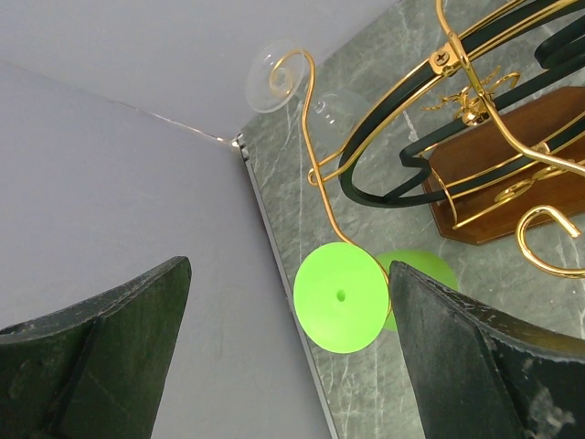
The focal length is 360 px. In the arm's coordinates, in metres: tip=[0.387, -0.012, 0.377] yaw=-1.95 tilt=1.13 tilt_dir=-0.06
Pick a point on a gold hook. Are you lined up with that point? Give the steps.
Gold hook: pixel (573, 273)
Spot straight below the gripper: (462, 276)
Error right in the image ≈ 0.097 m
Error up in the image ≈ -0.002 m
Image right, in the arm's axes = (cos(yaw), sin(yaw)) = (cos(-1.95), sin(-1.95)) = (-0.370, -0.929)
Image up, in the arm's axes = (-sin(yaw), cos(yaw)) = (0.929, -0.370)
Move = error right × image right + error up × image up = 0.097 × (-0.370, -0.929) + (-0.002) × (0.929, -0.370) = (-0.038, -0.089) m
Goal = tip + move = (0.387, -0.012) + (-0.038, -0.089) = (0.349, -0.101) m
Length of the move = √((-0.038)² + (-0.089)²) = 0.097 m
Lined up (within 0.02 m)? 0.097 ≥ 0.02, so no
